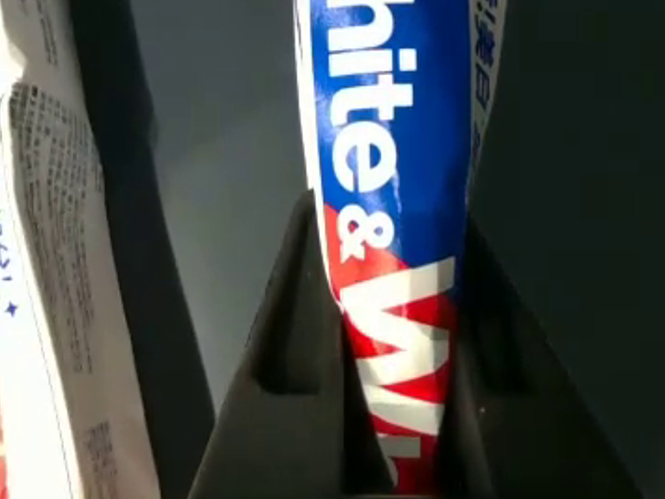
less depth (the point at [273, 455] vs the point at [656, 441]):
the point at [273, 455]
sensor-to-point at [460, 440] distance:
8.5 centimeters
the point at [2, 150] depth value:
11.5 centimeters
closest between the point at [583, 292] and the point at [92, 460]:
the point at [92, 460]
